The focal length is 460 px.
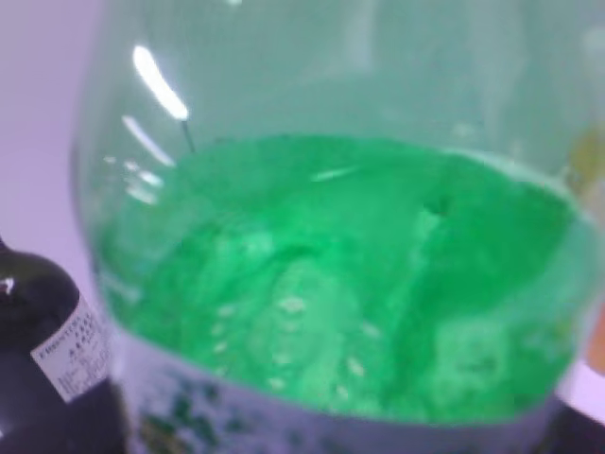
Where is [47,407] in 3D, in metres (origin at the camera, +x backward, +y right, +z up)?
(-0.203, -0.112, -0.084)

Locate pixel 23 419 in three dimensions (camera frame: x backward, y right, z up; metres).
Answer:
(-0.198, -0.119, -0.087)

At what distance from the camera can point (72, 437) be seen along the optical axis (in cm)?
6.4

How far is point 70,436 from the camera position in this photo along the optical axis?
0.210 ft

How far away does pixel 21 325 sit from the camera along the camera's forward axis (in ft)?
0.634

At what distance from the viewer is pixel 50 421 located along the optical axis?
68 mm

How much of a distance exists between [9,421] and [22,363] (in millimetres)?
27

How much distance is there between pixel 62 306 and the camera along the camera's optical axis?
21.9 centimetres

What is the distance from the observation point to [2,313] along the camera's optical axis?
7.35 inches

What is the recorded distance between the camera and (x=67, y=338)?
0.215 metres

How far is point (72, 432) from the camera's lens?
65 millimetres

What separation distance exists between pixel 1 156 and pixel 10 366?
166 millimetres

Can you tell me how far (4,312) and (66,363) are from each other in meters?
0.039

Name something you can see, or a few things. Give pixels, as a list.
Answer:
- sprite [331,274]
